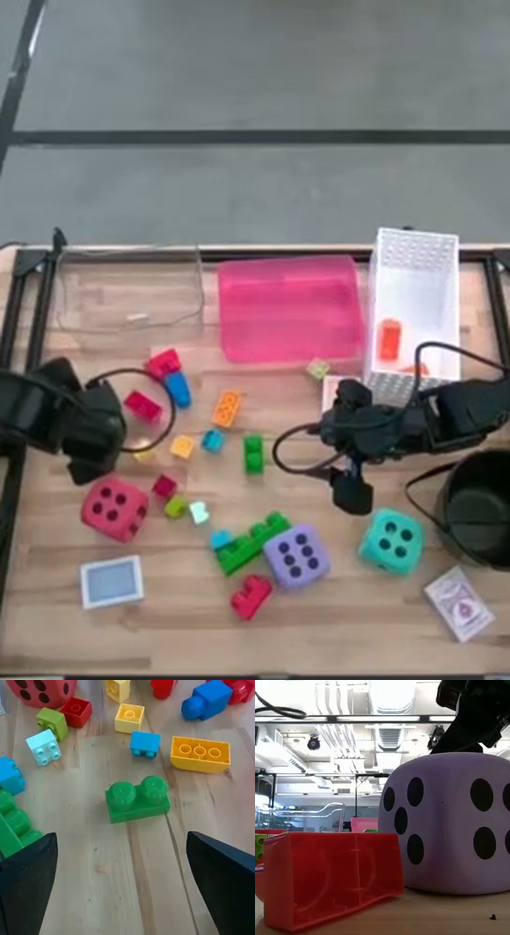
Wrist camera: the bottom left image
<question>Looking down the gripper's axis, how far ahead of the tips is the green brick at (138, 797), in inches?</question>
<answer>4.9 in</answer>
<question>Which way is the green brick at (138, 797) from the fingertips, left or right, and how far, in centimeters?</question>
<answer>right by 2.1 cm</answer>
